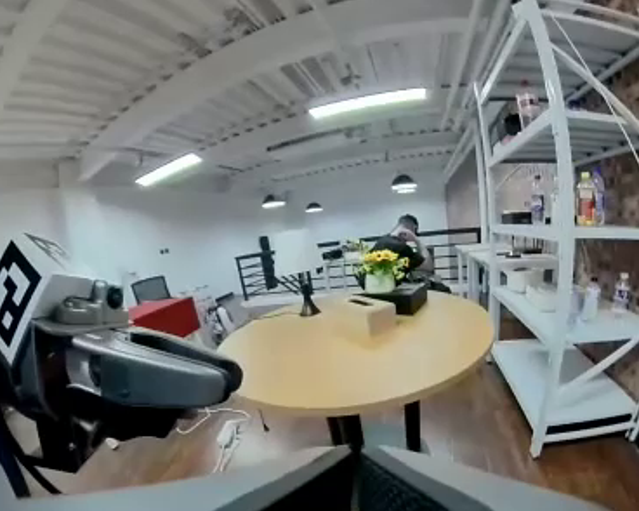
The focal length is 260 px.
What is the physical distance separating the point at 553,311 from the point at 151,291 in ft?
13.09

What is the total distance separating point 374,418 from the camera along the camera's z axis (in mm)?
1243

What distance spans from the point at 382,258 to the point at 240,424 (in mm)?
1251

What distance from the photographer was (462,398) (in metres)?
1.25

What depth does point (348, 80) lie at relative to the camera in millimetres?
2232

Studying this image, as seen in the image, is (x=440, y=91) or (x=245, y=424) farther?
(x=440, y=91)

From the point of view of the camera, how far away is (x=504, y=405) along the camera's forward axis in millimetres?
1076

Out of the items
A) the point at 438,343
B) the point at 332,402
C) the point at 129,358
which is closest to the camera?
the point at 129,358

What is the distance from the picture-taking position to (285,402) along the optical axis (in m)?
0.48

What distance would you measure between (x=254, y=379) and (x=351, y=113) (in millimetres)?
3758

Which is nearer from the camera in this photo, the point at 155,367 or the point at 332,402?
the point at 155,367

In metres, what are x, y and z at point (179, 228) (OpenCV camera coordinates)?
(-2.627, -0.580, 4.898)

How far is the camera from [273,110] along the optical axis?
11.563 ft

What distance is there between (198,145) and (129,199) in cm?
144.3

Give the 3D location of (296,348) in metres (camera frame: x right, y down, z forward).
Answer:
(-0.076, 0.274, 0.754)

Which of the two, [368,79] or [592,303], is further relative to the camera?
[368,79]

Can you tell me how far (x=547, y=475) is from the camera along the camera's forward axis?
565 millimetres

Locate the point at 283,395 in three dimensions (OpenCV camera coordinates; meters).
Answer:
(-0.083, 0.290, 0.503)

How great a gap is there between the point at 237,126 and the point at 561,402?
456.9 cm

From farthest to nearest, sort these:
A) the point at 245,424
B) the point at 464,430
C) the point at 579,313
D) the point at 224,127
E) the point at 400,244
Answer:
the point at 224,127
the point at 400,244
the point at 245,424
the point at 464,430
the point at 579,313

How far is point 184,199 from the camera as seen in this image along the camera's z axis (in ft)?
16.56

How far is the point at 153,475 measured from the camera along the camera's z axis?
96.9cm

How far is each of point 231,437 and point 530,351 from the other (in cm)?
193.5
